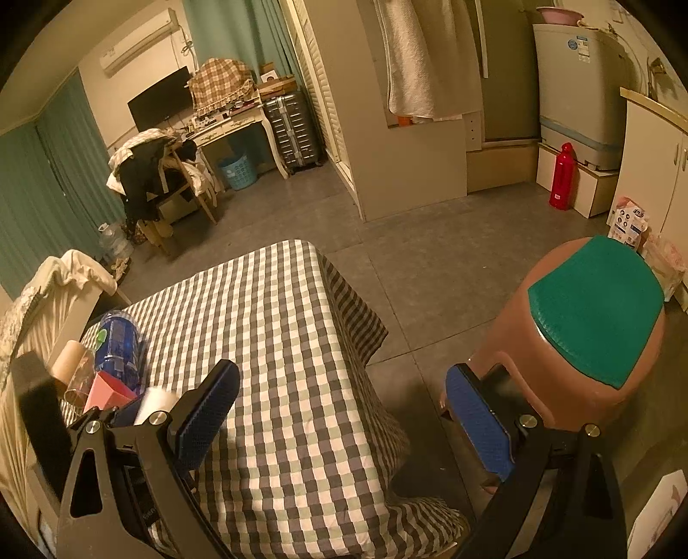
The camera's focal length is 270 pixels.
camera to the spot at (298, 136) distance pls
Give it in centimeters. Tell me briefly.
Measured from the camera, the spot at (298, 136) is 195.5 cm away.

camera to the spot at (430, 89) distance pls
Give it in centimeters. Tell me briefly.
Measured from the camera, the spot at (430, 89) is 84.6 cm away.

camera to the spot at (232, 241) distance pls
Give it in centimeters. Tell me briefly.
Measured from the camera, the spot at (232, 241) is 159.5 cm away.

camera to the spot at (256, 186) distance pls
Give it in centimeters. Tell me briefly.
Measured from the camera, the spot at (256, 186) is 223.8 cm away.

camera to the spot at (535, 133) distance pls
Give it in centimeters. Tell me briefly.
Measured from the camera, the spot at (535, 133) is 110.3 cm away.

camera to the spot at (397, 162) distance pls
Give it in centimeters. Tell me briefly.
Measured from the camera, the spot at (397, 162) is 114.3 cm away.

